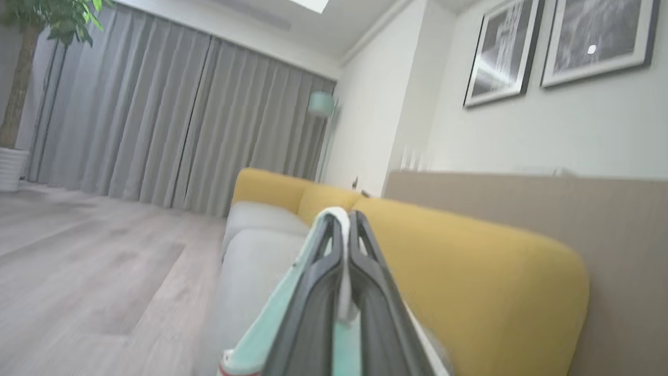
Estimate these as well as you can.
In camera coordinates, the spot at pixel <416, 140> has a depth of 1984 mm.
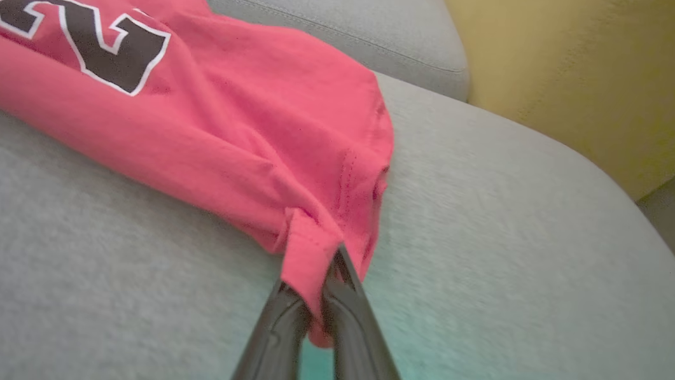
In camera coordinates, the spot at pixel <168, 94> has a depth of 157 mm.
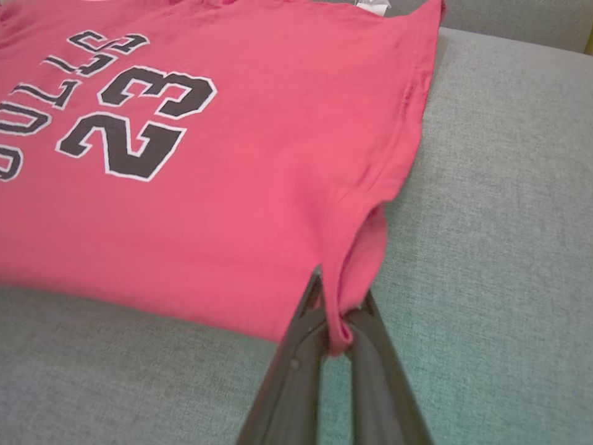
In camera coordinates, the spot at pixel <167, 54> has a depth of 245 mm.
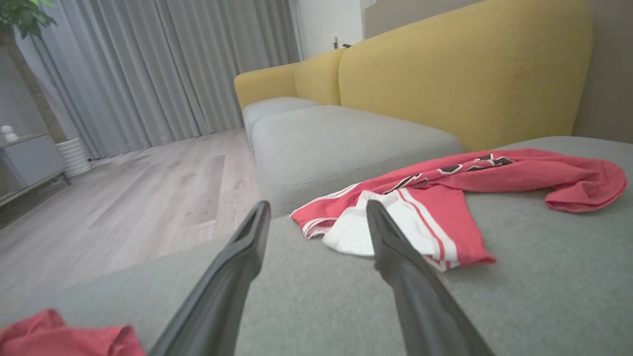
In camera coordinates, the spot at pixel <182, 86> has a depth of 2965 mm.
